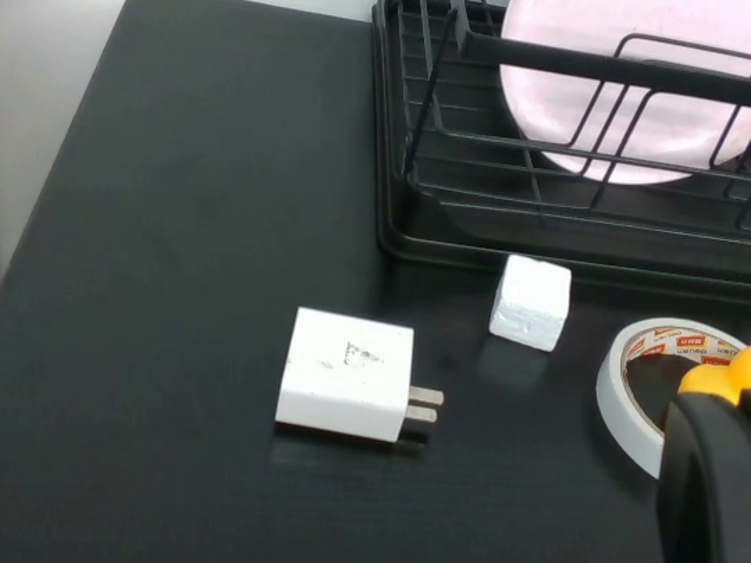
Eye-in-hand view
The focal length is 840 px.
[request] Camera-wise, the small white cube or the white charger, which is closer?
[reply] The white charger.
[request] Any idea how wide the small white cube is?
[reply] About 3.6 centimetres.
